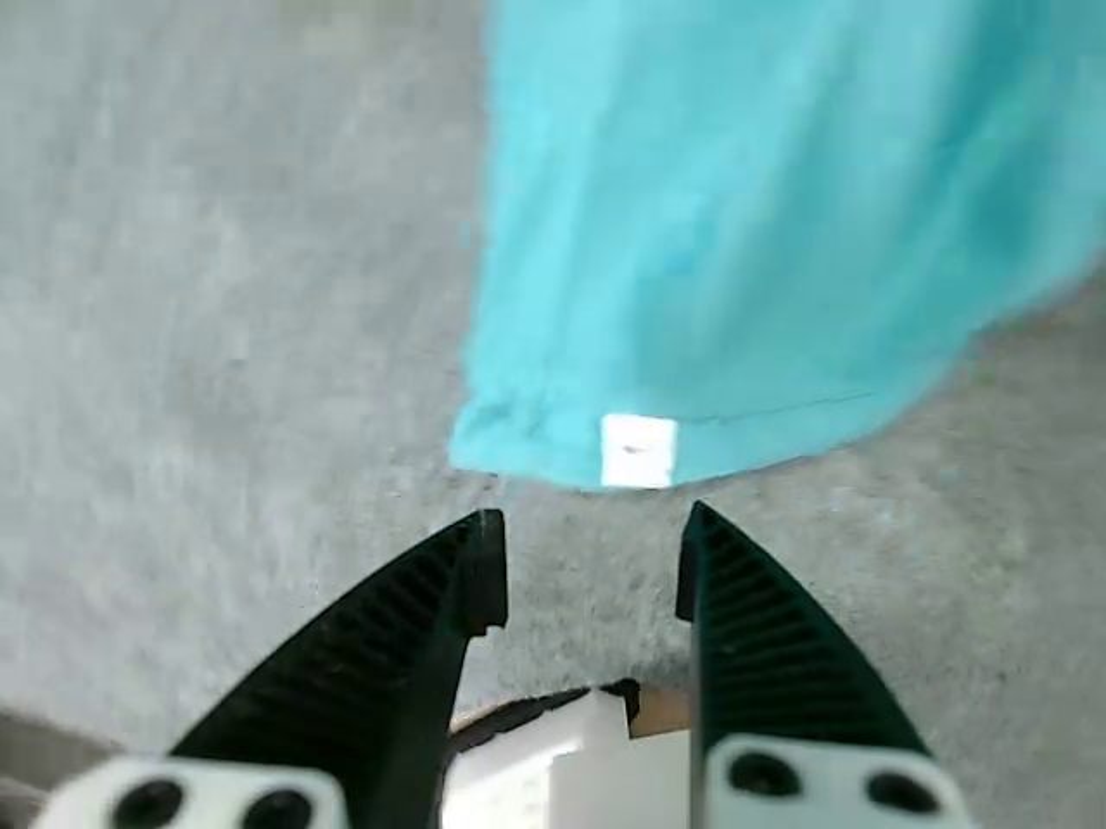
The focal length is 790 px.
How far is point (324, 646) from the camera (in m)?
0.097
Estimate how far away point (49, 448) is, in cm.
19.6
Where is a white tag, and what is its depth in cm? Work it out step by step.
Location: (638, 449)
Edges: (603, 451), (674, 451)
Apparent size = 674 − 603 = 71 px
Physical size ≈ 1.7 cm
Depth = focal length × physical size ÷ apparent size = 790 × 1.7 ÷ 71 = 18.9 cm
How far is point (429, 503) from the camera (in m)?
0.199
